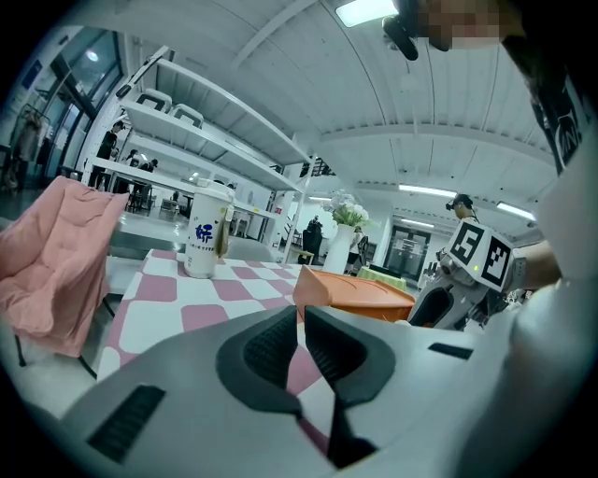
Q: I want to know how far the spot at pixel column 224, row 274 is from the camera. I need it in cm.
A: roughly 31.2 cm
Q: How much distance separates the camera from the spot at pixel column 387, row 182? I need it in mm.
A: roughly 3217 mm
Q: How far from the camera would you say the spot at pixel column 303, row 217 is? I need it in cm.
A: roughly 520.2 cm
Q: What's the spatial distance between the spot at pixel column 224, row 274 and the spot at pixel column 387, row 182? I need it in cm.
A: roughly 412.6 cm
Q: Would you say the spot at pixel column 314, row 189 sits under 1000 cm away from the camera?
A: yes
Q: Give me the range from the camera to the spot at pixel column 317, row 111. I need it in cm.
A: roughly 182.4 cm
